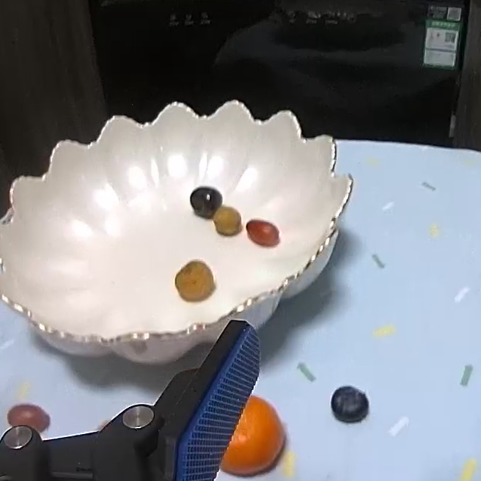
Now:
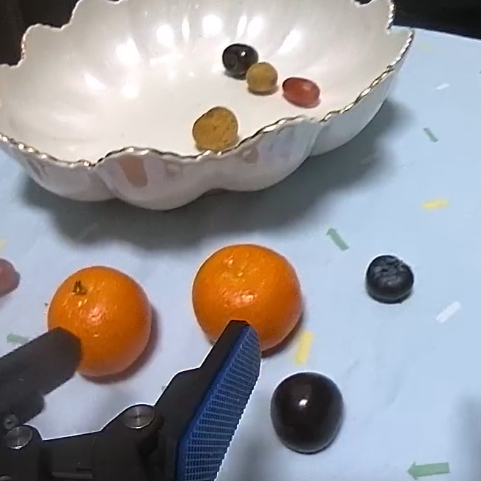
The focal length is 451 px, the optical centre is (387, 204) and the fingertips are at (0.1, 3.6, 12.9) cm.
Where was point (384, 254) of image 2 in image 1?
[344, 386]
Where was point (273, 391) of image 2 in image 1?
out of view
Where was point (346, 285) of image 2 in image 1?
[316, 412]
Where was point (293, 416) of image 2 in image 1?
out of view
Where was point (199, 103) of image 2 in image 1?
[176, 249]
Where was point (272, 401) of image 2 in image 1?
out of view
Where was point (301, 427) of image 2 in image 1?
out of view
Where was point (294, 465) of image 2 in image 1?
out of view
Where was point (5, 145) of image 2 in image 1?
[21, 313]
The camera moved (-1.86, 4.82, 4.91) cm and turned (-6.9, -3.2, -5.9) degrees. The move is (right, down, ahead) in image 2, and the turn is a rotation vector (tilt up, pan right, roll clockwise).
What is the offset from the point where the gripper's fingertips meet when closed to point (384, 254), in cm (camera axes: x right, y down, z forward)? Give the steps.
Same point in image 1: (344, 386)
Lens distortion: too large to triangulate
Estimated depth ≈ 20.3 cm
Right of the camera = (x - centre x) × depth / focal length = (384 - 387) × 20.3 / 451 = -0.1 cm
Down from the camera = (y - centre y) × depth / focal length = (254 - 204) × 20.3 / 451 = 2.3 cm
Offset = (right, down, depth) - fingertips = (-0.1, 2.3, 20.3) - (0.1, 3.6, 12.9) = (-0.2, -1.3, 7.4) cm
Between the fingers? no
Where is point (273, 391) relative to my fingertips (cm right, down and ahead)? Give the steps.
Same point in image 1: out of view, so can't triangulate
Estimated depth ≈ 14.6 cm
Right of the camera ≈ -4.0 cm
Down from the camera ≈ 6.6 cm
Offset = (right, down, depth) - fingertips = (-4.0, 6.6, 14.6) - (0.1, 3.6, 12.9) = (-4.1, 3.0, 1.7) cm
Between the fingers? no
